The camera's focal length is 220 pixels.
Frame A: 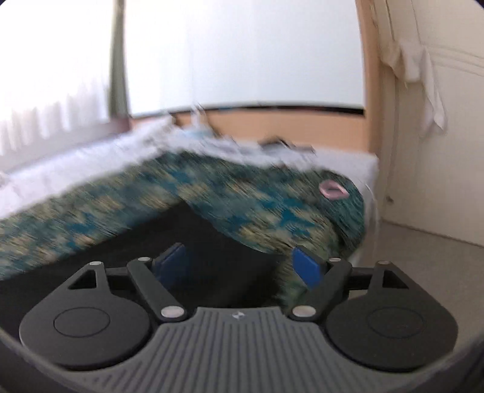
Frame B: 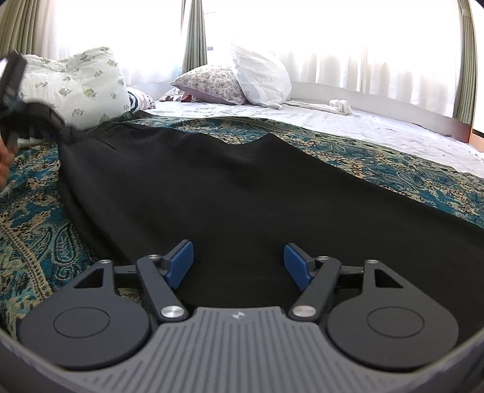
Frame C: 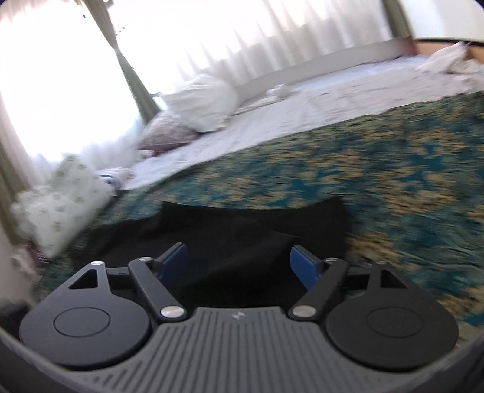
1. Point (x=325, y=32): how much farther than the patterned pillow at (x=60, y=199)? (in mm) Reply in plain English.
Something like 475 mm.
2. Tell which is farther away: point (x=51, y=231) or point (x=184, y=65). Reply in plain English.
Point (x=184, y=65).
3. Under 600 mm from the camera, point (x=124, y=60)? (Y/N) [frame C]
N.
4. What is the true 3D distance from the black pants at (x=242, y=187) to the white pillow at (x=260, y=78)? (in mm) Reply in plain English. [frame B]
That's roughly 972 mm.
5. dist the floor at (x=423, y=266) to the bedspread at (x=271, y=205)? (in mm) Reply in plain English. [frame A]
Approximately 936 mm.
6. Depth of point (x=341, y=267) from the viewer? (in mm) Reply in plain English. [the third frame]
Close to 84 mm.
